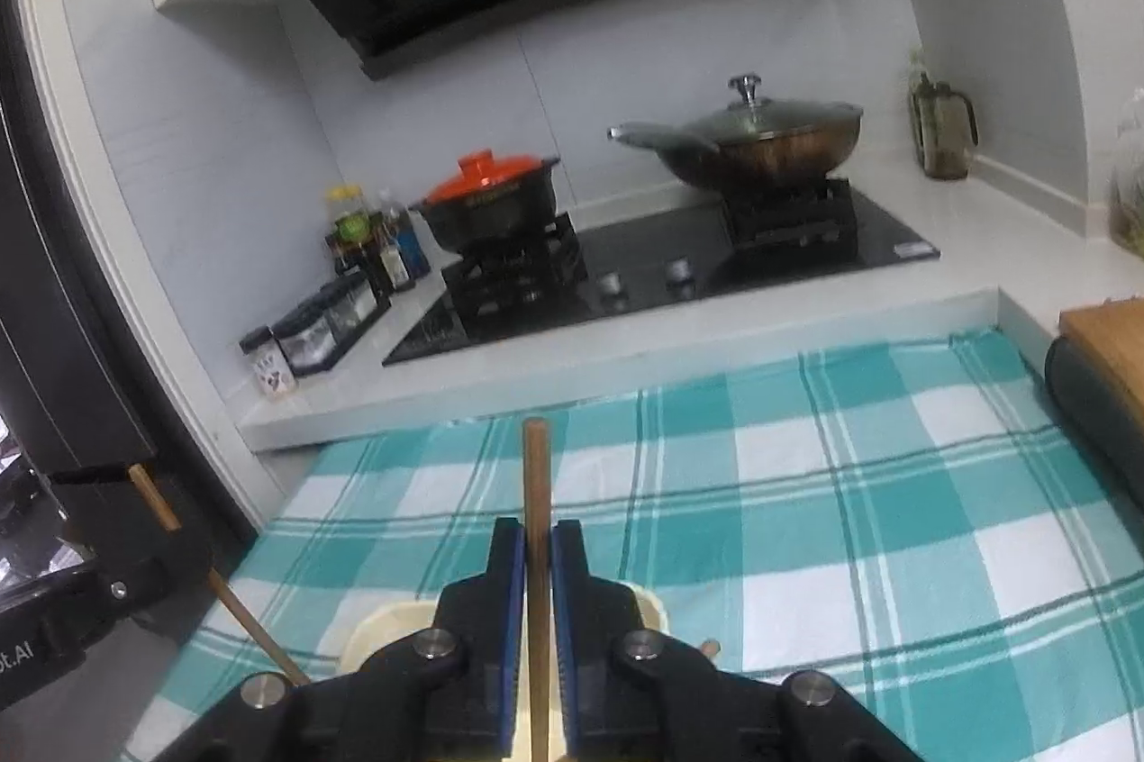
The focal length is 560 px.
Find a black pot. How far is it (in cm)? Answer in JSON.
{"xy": [521, 204], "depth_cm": 76.6}
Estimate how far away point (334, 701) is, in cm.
6.6
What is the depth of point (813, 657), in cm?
27.4
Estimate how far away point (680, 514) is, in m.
0.419
